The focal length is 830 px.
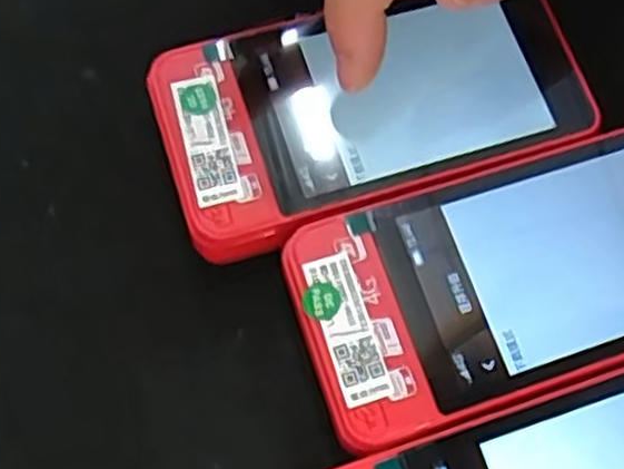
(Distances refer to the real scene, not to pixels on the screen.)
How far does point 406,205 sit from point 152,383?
0.083 m

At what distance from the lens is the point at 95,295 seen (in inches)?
9.40

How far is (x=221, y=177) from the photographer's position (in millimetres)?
224

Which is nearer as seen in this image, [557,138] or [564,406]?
[564,406]

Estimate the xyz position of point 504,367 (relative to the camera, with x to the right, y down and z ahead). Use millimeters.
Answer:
(48, 33, 202)

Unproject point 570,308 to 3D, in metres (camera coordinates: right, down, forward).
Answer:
(0.067, 0.019, 0.209)

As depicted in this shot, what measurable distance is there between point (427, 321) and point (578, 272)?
44 mm

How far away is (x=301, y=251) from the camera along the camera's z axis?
0.215 metres

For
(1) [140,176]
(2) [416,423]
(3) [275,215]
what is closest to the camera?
(2) [416,423]

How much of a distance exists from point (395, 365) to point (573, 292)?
52mm

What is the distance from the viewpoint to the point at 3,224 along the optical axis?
24.7 cm

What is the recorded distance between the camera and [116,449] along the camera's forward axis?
0.218 meters

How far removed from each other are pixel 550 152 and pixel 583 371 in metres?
0.062

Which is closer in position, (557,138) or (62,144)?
(557,138)

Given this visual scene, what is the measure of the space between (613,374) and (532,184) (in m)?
0.056

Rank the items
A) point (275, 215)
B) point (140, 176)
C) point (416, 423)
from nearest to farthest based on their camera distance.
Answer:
point (416, 423) < point (275, 215) < point (140, 176)

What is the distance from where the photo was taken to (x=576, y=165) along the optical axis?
0.732ft

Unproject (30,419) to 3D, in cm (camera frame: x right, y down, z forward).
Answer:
(-7.3, 4.9, 22.3)

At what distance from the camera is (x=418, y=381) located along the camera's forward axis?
0.654 feet

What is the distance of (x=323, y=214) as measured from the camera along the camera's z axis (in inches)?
8.61

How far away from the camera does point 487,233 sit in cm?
21.7

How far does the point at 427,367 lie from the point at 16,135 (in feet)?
0.460

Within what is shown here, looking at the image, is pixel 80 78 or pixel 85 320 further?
pixel 80 78
